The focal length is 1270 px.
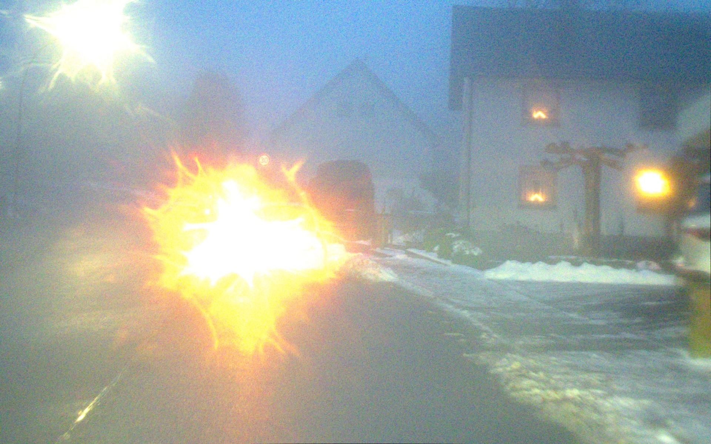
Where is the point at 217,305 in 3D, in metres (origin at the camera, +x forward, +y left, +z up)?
(17.88, 1.91, -1.23)

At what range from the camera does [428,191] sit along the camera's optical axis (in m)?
67.6

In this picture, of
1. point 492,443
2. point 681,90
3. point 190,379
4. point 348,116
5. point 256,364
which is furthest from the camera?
point 348,116

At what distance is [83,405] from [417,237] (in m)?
26.2

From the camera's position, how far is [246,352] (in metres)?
13.1

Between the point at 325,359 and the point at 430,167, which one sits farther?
the point at 430,167

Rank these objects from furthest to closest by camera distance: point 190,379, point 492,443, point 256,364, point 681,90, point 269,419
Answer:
point 681,90, point 256,364, point 190,379, point 269,419, point 492,443

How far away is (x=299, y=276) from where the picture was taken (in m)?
20.9

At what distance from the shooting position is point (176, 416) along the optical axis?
8974 millimetres

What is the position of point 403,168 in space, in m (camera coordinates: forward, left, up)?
(73.42, -2.91, 2.83)

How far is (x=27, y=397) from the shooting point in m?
9.67

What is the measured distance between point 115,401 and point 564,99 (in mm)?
34282

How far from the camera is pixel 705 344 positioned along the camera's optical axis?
39.4ft

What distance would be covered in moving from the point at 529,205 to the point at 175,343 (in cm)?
2960

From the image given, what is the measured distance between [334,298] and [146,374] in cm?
999

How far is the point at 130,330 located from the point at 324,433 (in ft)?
21.5

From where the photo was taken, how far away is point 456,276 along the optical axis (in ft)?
76.4

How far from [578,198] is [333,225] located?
2215 centimetres

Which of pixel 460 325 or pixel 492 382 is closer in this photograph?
pixel 492 382

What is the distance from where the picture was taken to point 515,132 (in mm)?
41950

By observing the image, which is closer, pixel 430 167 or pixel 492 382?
pixel 492 382

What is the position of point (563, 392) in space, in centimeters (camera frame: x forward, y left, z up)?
(994, -165, -136)

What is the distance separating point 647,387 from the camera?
10.5 meters
